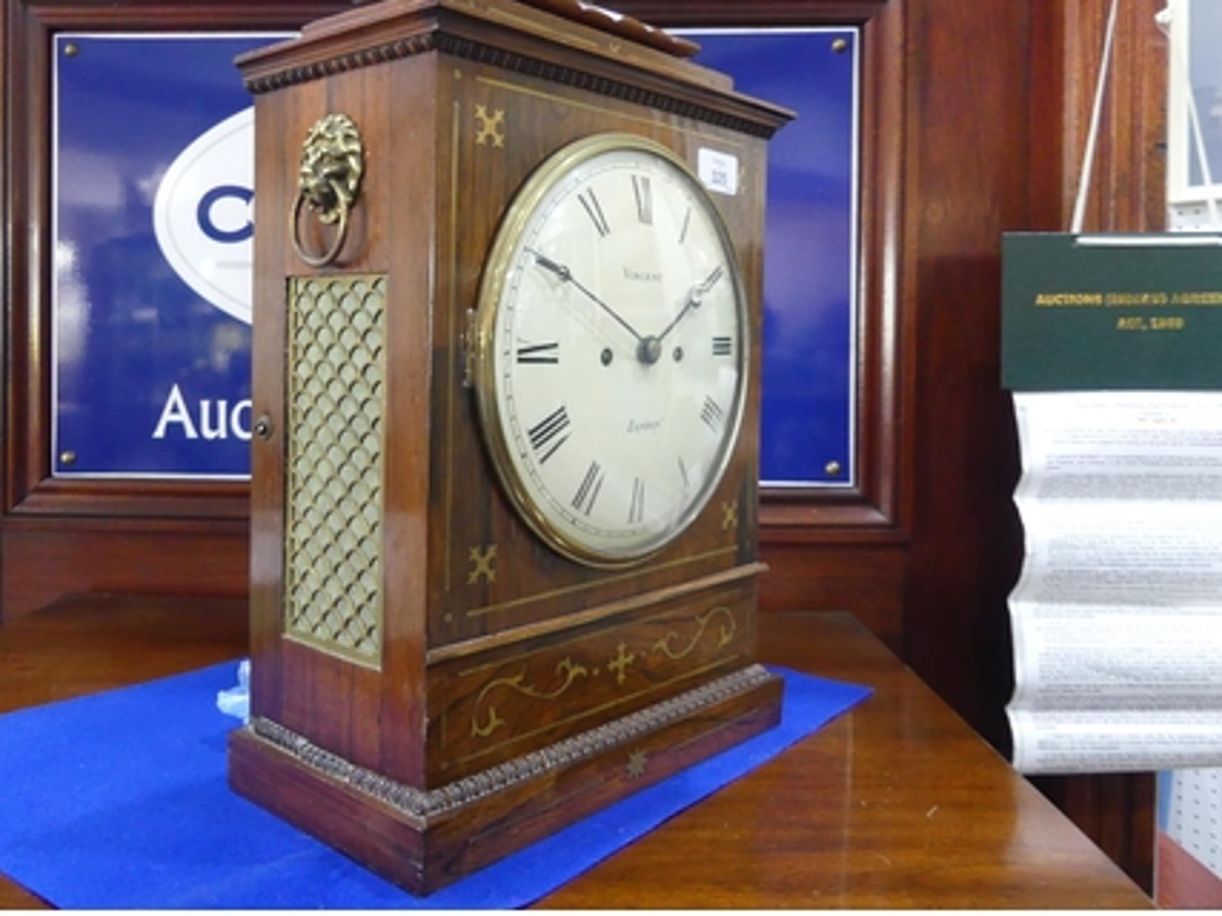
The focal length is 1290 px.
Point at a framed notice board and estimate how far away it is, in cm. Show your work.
Location: (201, 250)
Edges: (58, 256), (854, 244)
Size in pixels = √((854 - 58)² + (256 - 244)²) = 796 px
Physical size ≈ 61.3 cm
Distance from the camera = focal length · physical size / size in pixels = 1290 · 61.3 / 796 = 99.3 cm
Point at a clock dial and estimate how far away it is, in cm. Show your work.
Location: (611, 347)
Edges: (605, 559), (616, 135)
Size in pixels = √((616 - 605)² + (559 - 135)²) = 424 px
Physical size ≈ 21.1 cm
Distance from the camera = focal length · physical size / size in pixels = 1290 · 21.1 / 424 = 64.2 cm
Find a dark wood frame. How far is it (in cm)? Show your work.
Location: (299, 10)
Edges: (15, 233), (900, 241)
Size in pixels = √((900 - 15)² + (241 - 233)²) = 885 px
Physical size ≈ 67.7 cm
Distance from the camera = focal length · physical size / size in pixels = 1290 · 67.7 / 885 = 98.7 cm
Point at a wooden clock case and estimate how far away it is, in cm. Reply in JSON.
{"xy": [402, 482], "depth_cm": 57.0}
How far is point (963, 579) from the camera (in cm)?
98.6
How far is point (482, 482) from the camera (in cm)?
58.6
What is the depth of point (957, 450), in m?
0.983
